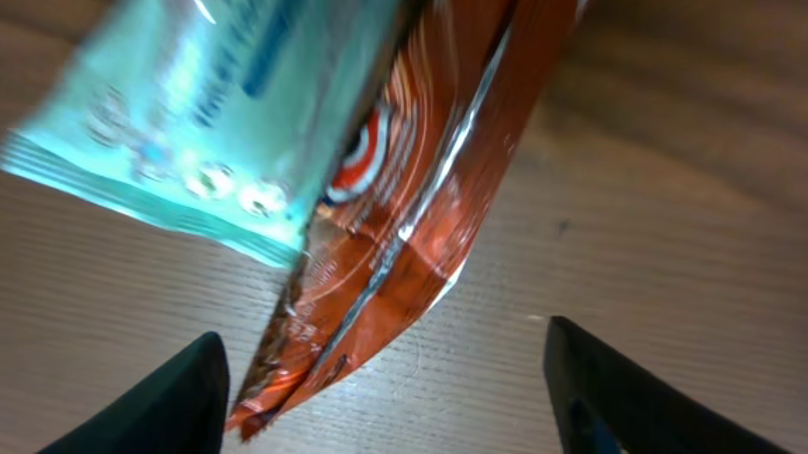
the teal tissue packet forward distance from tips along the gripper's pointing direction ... 3.5 centimeters
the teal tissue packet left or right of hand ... left
